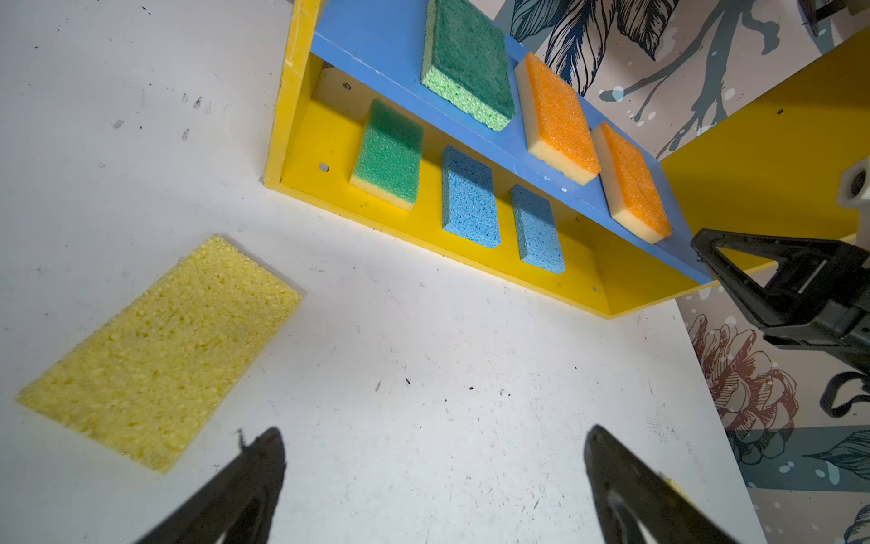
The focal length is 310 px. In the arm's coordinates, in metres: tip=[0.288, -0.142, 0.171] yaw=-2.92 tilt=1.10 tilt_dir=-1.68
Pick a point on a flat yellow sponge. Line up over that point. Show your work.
Flat yellow sponge: pixel (160, 348)
Where the gripper would land: (306, 453)
Offset right in the picture ~ -0.098 m
Offset up in the picture ~ 0.051 m
Picture right, in the arm's axes = (cos(yaw), sin(yaw)) = (cos(-2.92), sin(-2.92)) = (-0.976, -0.220)
Picture up, in the arm's axes = (-sin(yaw), cos(yaw)) = (0.220, -0.976)
Move = offset right * picture right + offset up * picture up = -0.098 * (-0.976, -0.220) + 0.051 * (0.220, -0.976) = (0.107, -0.028) m
Goal = tip + move = (0.288, -0.142) + (0.107, -0.028) = (0.395, -0.170) m
Distance to move = sqrt(0.107**2 + (-0.028)**2) = 0.111 m
Lined up to begin with (within 0.02 m)? 0.111 >= 0.02, so no
